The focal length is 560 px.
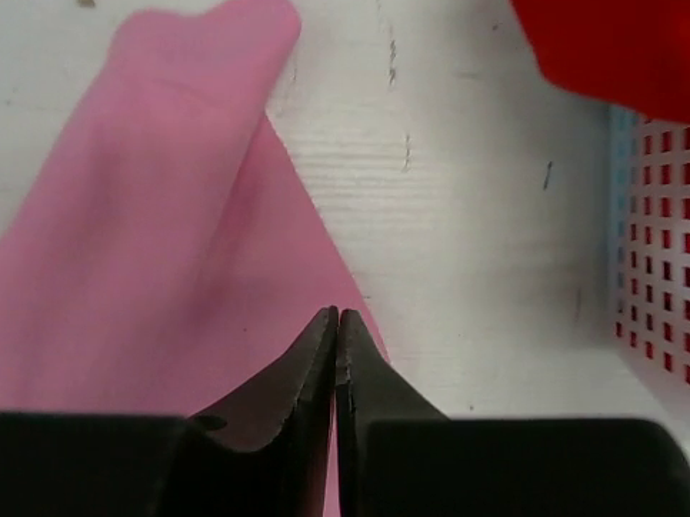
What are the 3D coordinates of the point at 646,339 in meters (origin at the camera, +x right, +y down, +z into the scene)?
(0.112, 0.030, 0.203)

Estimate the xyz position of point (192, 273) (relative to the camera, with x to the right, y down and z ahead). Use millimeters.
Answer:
(-57, 6, 209)

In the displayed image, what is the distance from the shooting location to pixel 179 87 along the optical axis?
201 millimetres

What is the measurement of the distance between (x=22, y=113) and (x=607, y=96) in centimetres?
19.2

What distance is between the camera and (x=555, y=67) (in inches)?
6.77

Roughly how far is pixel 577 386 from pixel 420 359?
0.254 ft

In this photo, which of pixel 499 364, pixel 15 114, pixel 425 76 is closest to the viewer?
pixel 15 114

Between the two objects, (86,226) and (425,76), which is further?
(425,76)

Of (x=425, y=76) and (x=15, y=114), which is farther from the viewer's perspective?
(x=425, y=76)

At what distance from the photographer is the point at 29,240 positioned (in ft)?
0.649

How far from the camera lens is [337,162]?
0.220 meters

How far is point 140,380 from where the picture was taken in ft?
0.692

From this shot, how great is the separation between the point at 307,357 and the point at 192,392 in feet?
0.410

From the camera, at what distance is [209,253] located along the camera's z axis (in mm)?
212

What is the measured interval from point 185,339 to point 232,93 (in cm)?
9.3

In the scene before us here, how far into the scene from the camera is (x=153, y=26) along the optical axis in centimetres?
20.1

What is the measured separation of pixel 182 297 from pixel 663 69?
6.66 inches

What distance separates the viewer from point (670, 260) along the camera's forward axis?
179 mm

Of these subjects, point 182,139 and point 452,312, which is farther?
point 452,312

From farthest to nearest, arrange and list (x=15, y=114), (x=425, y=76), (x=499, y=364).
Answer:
1. (x=499, y=364)
2. (x=425, y=76)
3. (x=15, y=114)

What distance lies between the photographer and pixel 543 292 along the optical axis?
24.2 cm

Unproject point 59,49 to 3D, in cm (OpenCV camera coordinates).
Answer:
(-10.0, -7.3, 19.7)

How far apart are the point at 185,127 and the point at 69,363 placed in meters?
0.095
